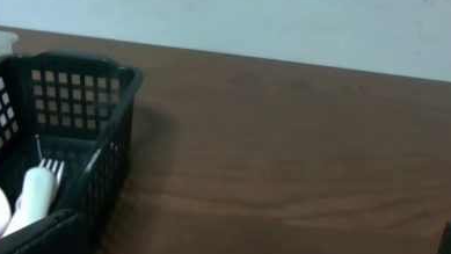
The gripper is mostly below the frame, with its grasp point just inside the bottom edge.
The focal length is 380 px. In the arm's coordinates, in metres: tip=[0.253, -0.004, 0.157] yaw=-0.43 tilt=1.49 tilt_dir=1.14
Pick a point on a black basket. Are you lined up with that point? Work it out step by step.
Black basket: pixel (43, 107)
Where the gripper would land if lowered straight down: below the image
Gap right in the image ~ -0.201 m
Gap up in the image ~ 0.244 m
Image right, in the arm's axes = (cos(yaw), sin(yaw)) = (cos(-0.43), sin(-0.43)) = (0.909, -0.417)
Image up, in the arm's axes = (-sin(yaw), cos(yaw)) = (0.417, 0.909)
Move = gap right * image right + gap up * image up = -0.201 * (0.909, -0.417) + 0.244 * (0.417, 0.909) = (-0.081, 0.306) m
Goal = tip + move = (0.253, -0.004) + (-0.081, 0.306) = (0.172, 0.302) m
Distance to move = sqrt((-0.081)**2 + 0.306**2) = 0.317 m
Lined up (within 0.02 m)? 0.317 >= 0.02, so no
